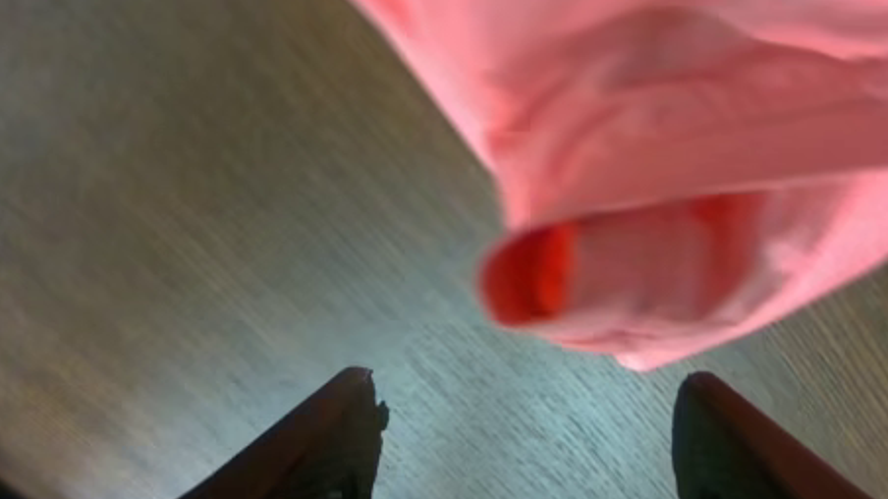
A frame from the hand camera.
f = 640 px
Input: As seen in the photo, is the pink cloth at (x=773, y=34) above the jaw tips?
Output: Yep
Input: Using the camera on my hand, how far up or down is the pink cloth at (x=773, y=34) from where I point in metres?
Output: up by 0.040
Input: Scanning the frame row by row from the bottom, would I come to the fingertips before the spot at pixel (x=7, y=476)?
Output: Nope
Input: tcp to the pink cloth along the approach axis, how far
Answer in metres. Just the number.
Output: 0.067
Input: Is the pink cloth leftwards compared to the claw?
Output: Nope
